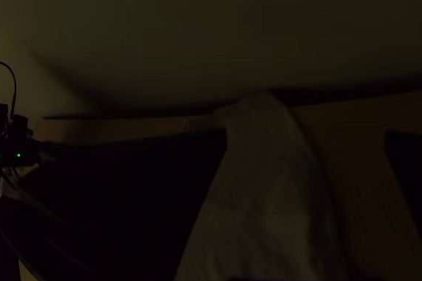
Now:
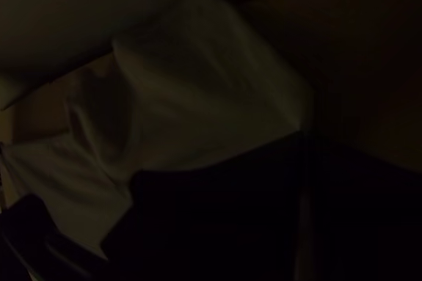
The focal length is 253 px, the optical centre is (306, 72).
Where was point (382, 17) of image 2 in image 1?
[368, 118]
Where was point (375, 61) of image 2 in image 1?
[362, 138]
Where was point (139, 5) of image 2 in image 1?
[238, 92]
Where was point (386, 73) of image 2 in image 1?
[367, 143]
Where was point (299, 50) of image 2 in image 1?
[328, 131]
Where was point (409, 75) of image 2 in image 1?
[378, 145]
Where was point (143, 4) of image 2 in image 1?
[241, 92]
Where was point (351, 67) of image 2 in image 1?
[351, 140]
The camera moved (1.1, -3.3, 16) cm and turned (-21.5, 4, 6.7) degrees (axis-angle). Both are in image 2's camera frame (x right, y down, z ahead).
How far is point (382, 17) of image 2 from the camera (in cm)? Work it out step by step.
In image 1: (368, 118)
Lens distortion: small
Without the rotation = (368, 118) rotated by (21.5, -4, -6.7) degrees = (349, 16)
Shift in x = 349 - 382 = -33 px
Pixels from centre = 349 - 306 = 43 px
Depth = (focal length * move right - pixels from centre * move ahead) / shift = (253 * 1.1 - 43 * 16) / (-33) = (278.3 - 688) / (-33) = -409.7 / (-33) = 12.4 cm
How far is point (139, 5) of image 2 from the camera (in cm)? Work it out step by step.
In image 1: (238, 92)
Lens distortion: too large to triangulate
Estimated depth ~ 16.4 cm
